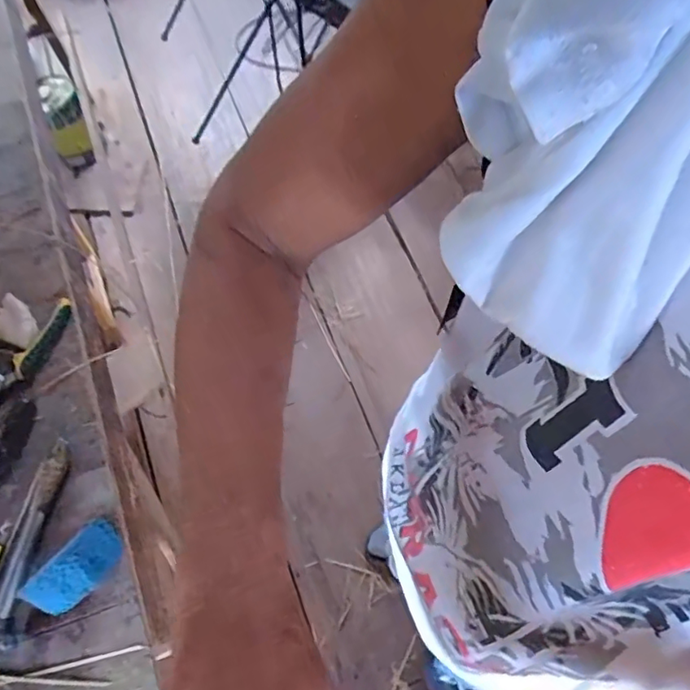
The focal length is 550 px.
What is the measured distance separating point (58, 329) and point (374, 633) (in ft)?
3.06

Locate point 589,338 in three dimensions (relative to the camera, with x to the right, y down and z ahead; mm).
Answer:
(88, -1, 203)

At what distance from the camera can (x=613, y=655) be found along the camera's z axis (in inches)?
11.76

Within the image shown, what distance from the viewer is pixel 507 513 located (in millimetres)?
288

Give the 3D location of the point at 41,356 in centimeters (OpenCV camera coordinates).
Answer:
(-38.9, 1.7, 70.2)

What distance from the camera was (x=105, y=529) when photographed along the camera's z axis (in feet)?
1.97

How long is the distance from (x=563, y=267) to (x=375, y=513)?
1.18m

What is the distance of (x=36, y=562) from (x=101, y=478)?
11.2 centimetres

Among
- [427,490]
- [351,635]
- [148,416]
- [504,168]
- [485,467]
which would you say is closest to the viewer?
[504,168]

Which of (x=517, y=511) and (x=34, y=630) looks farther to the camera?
(x=34, y=630)

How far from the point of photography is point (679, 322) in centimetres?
19.6

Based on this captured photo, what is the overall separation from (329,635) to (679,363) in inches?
47.87

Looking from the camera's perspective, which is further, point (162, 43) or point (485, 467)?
point (162, 43)

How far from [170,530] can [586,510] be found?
779mm

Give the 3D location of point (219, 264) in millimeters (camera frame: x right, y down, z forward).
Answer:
(-79, -49, 354)

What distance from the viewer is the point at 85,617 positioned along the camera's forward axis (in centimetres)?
57.0

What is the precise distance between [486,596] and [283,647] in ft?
0.42

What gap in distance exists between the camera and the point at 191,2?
1.63 meters

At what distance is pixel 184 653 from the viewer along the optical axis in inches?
9.47

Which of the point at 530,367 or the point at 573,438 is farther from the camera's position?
the point at 530,367

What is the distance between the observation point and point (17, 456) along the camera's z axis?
64.0 centimetres

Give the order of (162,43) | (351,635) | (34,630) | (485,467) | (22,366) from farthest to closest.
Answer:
(162,43) > (351,635) > (22,366) > (34,630) > (485,467)

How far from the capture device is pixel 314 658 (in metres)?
0.25
